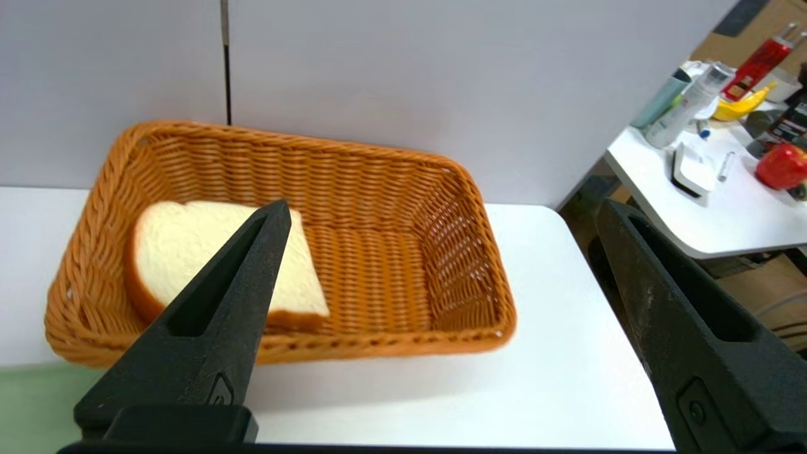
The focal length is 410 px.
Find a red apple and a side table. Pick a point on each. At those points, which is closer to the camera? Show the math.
Red apple: at (782, 166), depth ≈ 74.6 cm
Side table: at (712, 214), depth ≈ 64.8 cm
Compare the depths: 64.8 < 74.6
Closer to the camera: side table
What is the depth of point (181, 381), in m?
0.064
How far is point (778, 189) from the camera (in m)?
0.770
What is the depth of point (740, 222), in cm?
65.9
